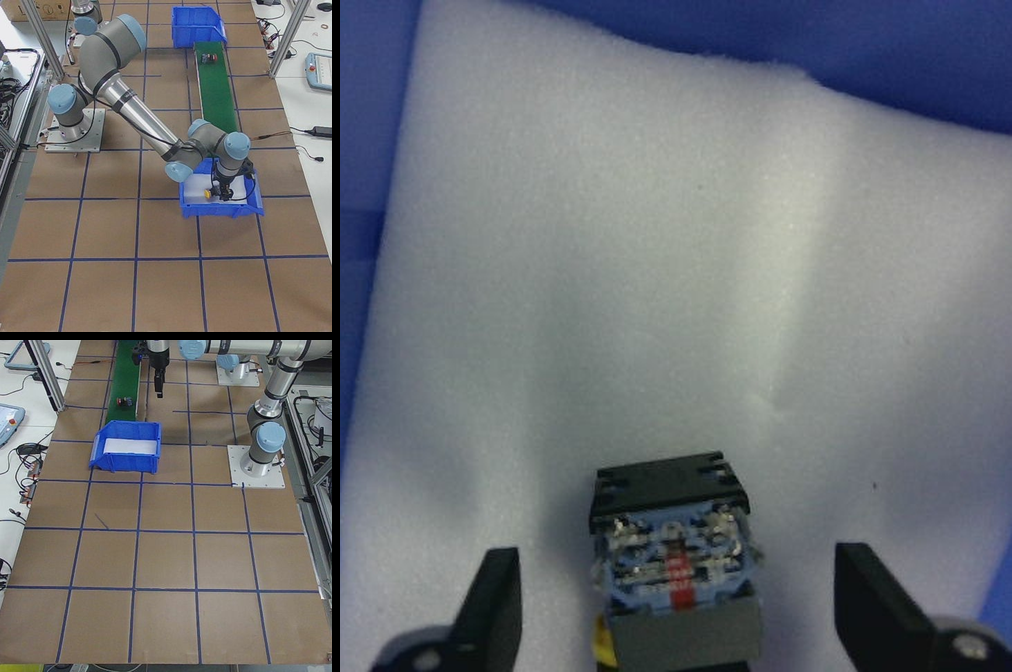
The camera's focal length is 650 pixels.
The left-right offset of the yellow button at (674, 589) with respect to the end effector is 0.2 cm left.
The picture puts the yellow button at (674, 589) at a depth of 13.8 cm.
